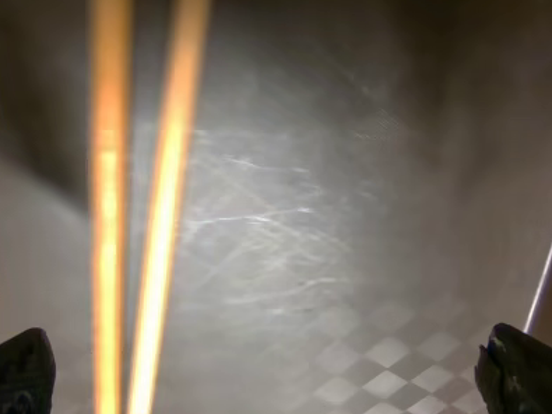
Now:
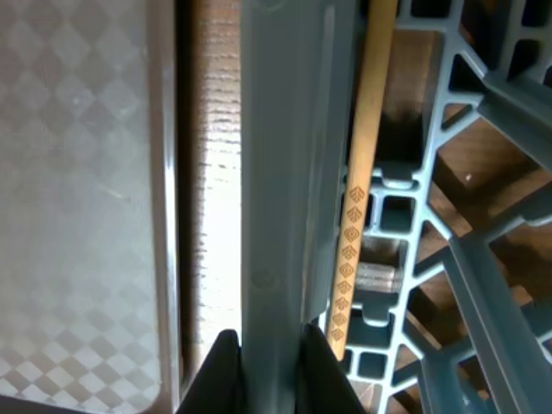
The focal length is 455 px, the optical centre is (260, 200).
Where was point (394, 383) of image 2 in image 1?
out of view
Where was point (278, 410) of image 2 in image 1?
moved
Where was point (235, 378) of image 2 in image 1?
on the gripper
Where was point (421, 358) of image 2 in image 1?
out of view
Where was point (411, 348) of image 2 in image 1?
out of view
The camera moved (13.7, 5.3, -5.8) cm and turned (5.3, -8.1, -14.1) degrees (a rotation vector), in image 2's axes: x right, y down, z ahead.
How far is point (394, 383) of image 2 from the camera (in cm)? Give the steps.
Same point in image 1: out of view, so can't triangulate
Depth ≈ 18.4 cm
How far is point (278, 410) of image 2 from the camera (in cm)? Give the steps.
Same point in image 1: it moved, so can't triangulate
Depth ≈ 7.7 cm
